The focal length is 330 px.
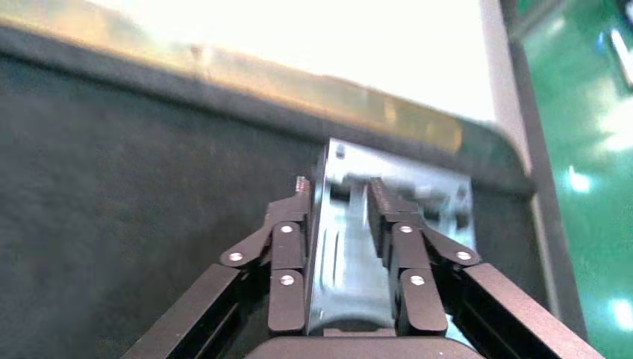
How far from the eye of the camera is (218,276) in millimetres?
85

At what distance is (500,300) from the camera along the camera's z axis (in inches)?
2.99

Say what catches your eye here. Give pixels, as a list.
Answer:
- plate (351,247)

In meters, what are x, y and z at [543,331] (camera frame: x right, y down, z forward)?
(0.047, 0.031, 0.067)

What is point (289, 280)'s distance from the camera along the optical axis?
8.2 cm

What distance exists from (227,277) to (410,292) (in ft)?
0.152

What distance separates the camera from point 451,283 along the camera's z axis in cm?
9.3

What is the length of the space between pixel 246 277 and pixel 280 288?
0.015 metres

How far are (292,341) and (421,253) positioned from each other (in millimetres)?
48

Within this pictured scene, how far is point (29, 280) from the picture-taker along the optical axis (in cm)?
15.2

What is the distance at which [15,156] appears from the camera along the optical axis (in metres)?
0.172

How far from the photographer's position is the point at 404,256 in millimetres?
92

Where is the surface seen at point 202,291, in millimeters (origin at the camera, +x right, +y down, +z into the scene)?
(-28, 27, 80)

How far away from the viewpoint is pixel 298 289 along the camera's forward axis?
0.261ft

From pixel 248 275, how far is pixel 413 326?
4.6cm
